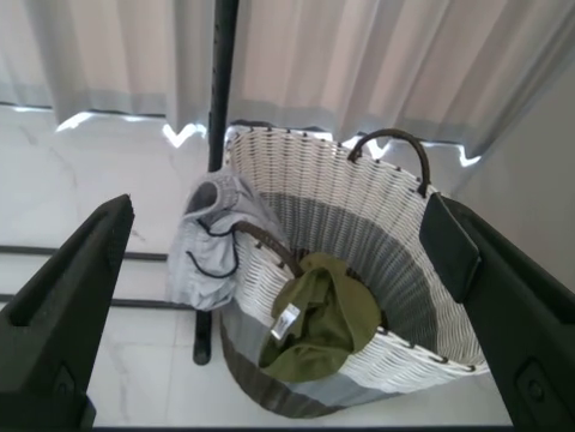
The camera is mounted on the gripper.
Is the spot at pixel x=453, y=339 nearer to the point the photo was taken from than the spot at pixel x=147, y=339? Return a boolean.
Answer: true
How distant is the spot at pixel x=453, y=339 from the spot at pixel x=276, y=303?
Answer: roughly 1.0 feet
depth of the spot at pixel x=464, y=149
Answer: Looks like 5.5 feet.
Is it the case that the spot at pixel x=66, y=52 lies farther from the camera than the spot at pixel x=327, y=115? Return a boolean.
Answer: false
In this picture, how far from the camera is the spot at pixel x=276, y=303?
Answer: Around 1.6 feet.
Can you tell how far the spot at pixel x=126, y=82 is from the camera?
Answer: It's 4.4 feet away.
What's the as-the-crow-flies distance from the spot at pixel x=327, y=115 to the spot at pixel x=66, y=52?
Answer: 3.1 feet or so.
